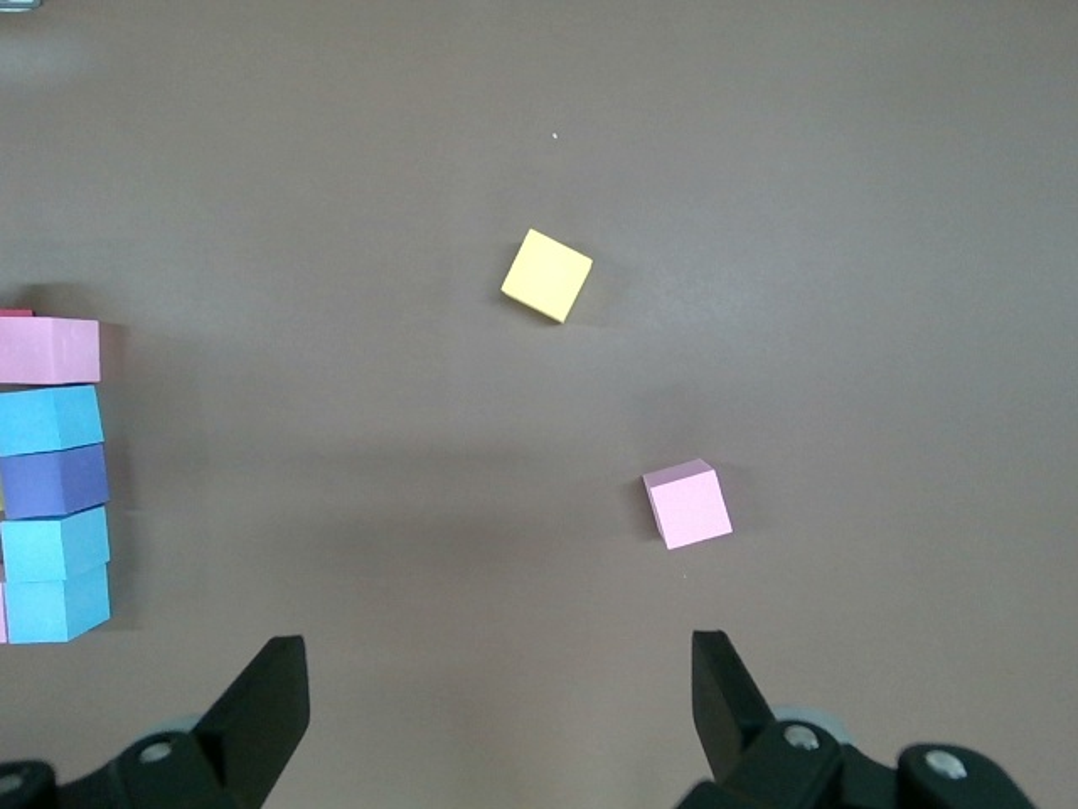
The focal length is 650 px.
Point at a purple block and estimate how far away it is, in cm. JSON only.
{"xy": [46, 484], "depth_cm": 61.4}
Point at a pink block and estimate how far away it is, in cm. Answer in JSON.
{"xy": [683, 492], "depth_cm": 58.4}
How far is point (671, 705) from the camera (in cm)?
66.6
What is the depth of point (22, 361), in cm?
60.1
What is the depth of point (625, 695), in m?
0.67
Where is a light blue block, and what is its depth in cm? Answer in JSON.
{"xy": [54, 548], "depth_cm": 61.7}
